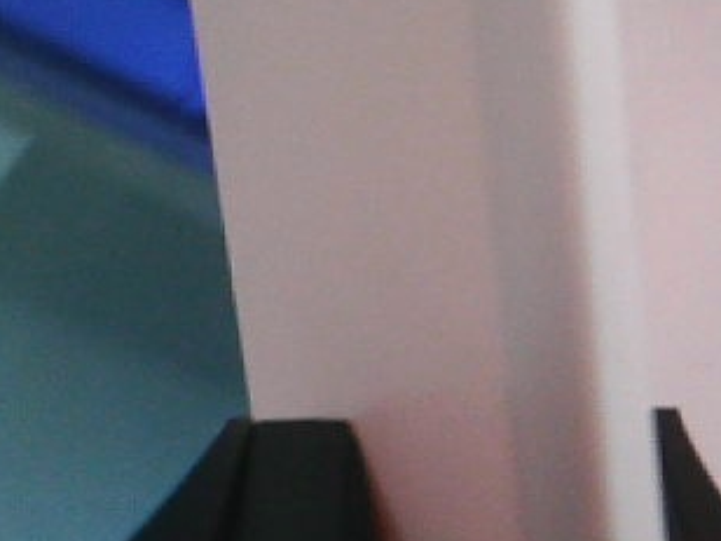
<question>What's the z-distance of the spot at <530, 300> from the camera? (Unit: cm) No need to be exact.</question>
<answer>~9 centimetres</answer>
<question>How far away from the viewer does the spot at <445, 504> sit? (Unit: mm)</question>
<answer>~98 millimetres</answer>
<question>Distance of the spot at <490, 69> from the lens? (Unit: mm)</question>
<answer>~88 millimetres</answer>
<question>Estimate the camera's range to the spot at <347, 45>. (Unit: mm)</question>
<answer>~103 millimetres</answer>
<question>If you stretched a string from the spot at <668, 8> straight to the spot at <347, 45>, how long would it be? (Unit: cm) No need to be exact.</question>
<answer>~11 centimetres</answer>
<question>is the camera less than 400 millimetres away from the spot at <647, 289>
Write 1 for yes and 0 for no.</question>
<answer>1</answer>
